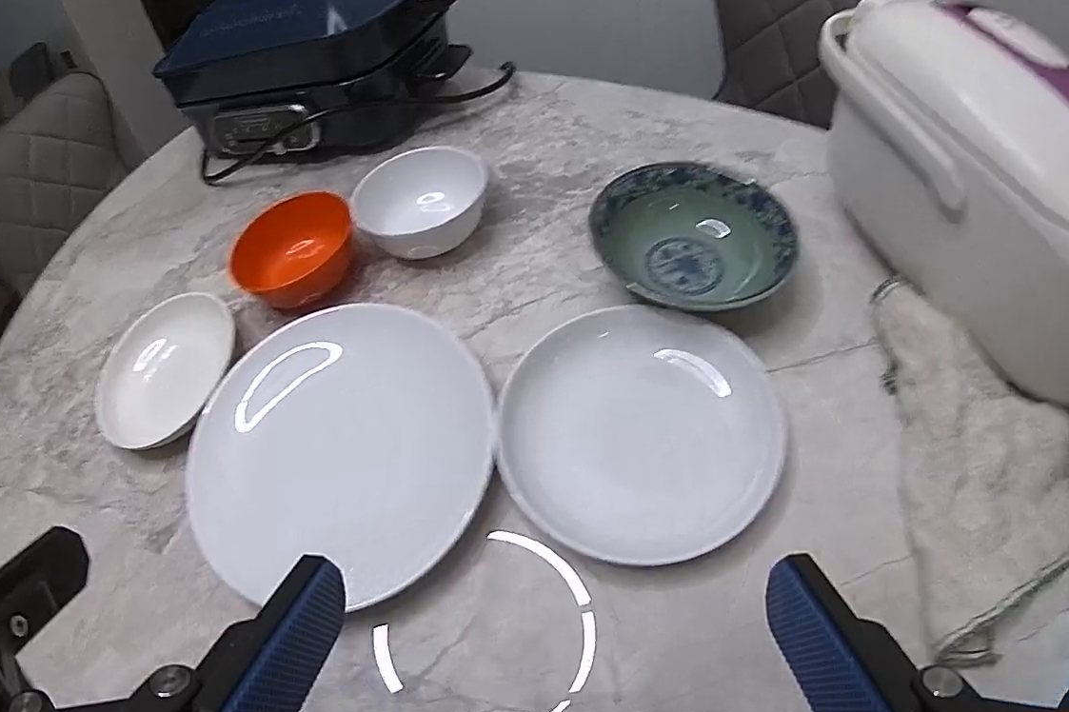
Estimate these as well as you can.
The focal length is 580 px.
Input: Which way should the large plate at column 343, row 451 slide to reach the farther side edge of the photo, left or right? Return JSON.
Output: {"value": "right"}
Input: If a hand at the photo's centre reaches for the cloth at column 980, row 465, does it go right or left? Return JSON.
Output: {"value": "right"}
